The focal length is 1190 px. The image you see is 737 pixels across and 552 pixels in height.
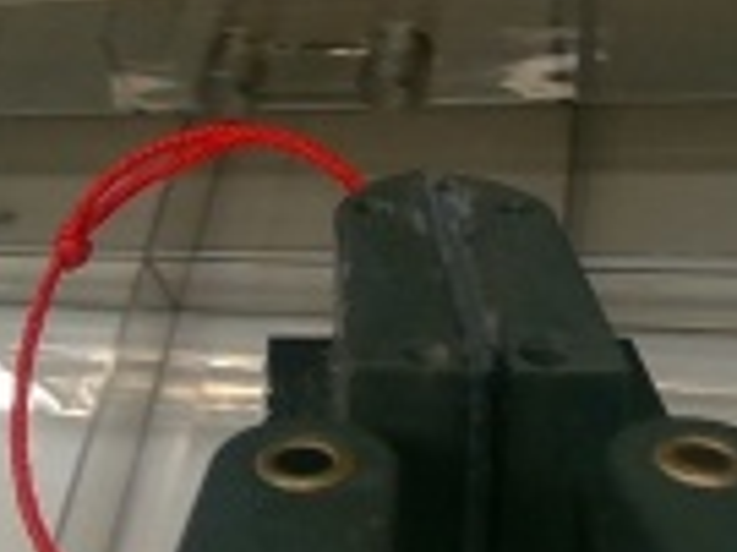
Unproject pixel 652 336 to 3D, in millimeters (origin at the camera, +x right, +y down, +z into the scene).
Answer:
(46, 10, 197)

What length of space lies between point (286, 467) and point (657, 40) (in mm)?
110

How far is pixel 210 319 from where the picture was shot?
21.7cm

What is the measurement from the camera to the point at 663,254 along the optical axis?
205 mm

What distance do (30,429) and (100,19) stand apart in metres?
0.077

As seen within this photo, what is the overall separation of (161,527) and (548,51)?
0.321 ft

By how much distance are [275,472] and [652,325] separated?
5.31 inches

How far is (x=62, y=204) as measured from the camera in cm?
24.0

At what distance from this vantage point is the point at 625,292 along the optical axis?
7.96 inches

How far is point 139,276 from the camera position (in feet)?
0.737

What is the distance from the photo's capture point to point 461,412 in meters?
0.081

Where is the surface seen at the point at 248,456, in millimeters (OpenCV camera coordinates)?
(-7, 11, 74)

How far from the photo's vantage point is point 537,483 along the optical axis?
0.265 feet

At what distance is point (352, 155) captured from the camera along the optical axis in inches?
9.11

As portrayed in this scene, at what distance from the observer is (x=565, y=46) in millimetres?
168

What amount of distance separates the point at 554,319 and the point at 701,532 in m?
0.023

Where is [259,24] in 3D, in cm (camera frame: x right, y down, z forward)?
(-1.6, -3.8, 17.4)
